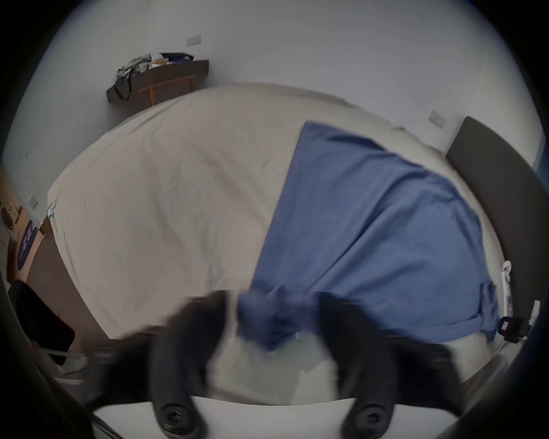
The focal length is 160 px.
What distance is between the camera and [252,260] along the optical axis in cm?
15.6

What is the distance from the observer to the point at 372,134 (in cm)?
49.5

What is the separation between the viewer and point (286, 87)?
92.7cm

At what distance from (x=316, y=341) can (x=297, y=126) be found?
1.490ft

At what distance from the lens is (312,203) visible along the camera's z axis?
21.2 centimetres

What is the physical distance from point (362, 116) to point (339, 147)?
631 millimetres

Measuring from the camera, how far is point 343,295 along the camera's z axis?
141 mm

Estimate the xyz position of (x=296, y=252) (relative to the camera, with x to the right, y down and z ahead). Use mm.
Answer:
(23, 33, 166)

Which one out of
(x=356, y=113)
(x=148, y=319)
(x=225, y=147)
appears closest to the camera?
(x=148, y=319)

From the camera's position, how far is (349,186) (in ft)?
0.815

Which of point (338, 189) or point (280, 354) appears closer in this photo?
point (280, 354)

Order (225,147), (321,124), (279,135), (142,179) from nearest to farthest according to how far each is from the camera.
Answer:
(142,179) < (225,147) < (279,135) < (321,124)

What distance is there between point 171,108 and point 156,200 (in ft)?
1.953

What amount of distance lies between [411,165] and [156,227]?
599 mm

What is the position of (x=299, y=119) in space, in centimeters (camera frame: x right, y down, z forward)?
(7.6, -31.1, 43.6)

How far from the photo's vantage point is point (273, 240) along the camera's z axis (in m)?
0.171

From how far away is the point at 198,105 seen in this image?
0.492 metres

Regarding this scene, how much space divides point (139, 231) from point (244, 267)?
5.45 inches

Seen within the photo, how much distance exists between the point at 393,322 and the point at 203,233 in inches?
9.12

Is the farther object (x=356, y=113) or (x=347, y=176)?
(x=356, y=113)

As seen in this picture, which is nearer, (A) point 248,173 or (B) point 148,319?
(B) point 148,319

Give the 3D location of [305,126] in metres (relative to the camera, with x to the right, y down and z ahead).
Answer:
(0.079, -0.245, 0.373)

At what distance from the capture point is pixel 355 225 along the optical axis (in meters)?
0.199
